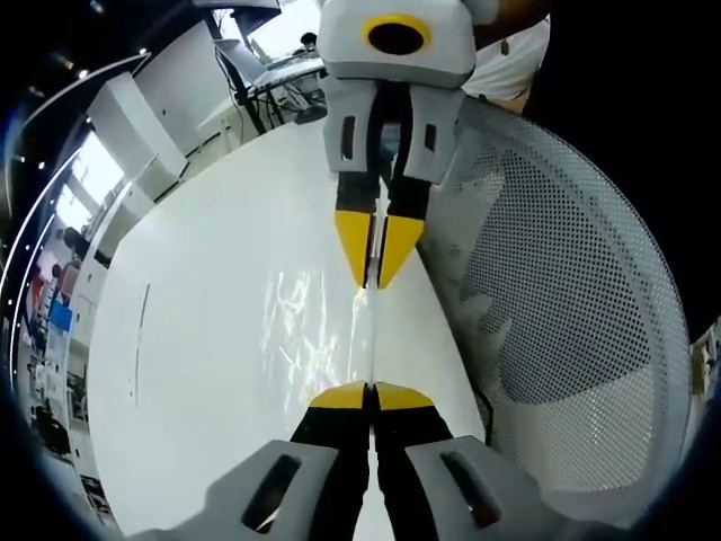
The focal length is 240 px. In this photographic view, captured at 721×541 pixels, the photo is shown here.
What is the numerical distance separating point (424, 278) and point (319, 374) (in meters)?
0.155

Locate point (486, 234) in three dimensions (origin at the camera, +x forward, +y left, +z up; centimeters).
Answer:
(21.5, -11.7, 3.7)

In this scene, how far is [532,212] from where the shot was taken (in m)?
0.161

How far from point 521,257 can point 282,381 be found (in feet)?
0.898

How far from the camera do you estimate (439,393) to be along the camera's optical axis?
0.198 meters

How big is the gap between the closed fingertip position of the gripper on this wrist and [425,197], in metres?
0.099

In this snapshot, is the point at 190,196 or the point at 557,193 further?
the point at 190,196

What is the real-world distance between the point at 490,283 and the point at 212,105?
4.822 m

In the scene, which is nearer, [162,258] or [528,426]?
[528,426]

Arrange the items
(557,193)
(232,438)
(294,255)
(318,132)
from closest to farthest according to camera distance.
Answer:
1. (557,193)
2. (232,438)
3. (294,255)
4. (318,132)

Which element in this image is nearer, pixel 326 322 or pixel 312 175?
pixel 326 322

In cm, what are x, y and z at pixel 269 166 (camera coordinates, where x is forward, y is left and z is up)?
(48.6, 22.9, 24.6)

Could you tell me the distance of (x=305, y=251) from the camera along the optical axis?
32.1 centimetres

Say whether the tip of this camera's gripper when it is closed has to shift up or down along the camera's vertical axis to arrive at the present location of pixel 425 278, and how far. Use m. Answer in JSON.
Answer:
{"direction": "up", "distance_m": 0.043}

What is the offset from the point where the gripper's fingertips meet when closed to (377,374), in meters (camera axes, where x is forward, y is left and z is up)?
(0.097, -0.012, -0.051)

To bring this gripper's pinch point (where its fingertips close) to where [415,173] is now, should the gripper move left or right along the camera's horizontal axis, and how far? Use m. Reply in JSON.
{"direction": "right", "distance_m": 0.028}

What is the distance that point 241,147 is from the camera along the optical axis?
25.04 inches

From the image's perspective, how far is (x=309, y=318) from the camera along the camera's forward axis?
0.269m

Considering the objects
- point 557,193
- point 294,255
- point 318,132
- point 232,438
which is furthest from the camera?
point 318,132

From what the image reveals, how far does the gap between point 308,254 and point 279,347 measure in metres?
0.130

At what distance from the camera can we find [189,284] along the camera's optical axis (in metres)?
0.355

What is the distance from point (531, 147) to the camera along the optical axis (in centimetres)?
14.2

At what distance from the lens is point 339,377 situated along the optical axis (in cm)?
22.8

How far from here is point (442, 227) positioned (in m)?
0.263

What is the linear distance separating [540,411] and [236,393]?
0.335 meters

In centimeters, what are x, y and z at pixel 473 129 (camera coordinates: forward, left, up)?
(18.4, -10.2, 13.7)

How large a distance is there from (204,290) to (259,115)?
2.403 feet
